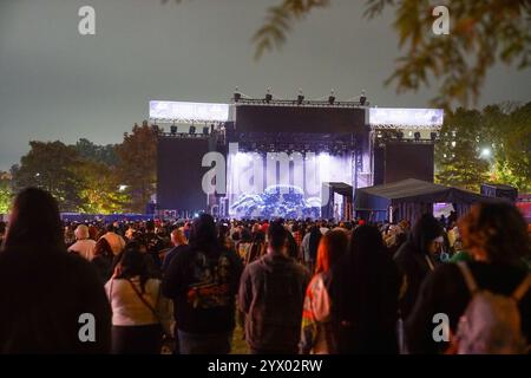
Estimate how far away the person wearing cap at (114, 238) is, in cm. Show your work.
Edge pixels: (107, 228), (123, 248)
True size ≈ 33.0 cm
Apparent size = √((123 − 107)² + (248 − 228)²) = 26 px
Focal length ≈ 650 px
Depth = focal length × true size ÷ apparent size = 650 × 33.0 ÷ 26 = 825.0 cm
